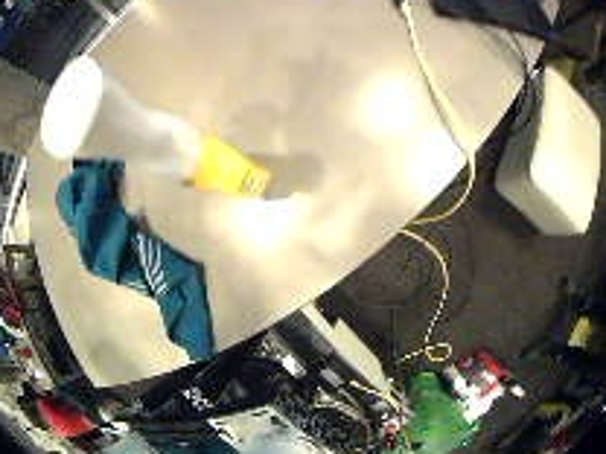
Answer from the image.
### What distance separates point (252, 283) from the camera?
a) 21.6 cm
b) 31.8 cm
b

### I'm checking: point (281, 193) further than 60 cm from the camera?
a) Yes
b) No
b

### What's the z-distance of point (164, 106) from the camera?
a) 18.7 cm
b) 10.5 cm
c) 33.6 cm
c

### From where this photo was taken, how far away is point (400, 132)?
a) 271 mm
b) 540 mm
a

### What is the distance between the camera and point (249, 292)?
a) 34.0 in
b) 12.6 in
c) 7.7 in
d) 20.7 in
b

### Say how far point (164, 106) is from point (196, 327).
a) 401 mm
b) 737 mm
a

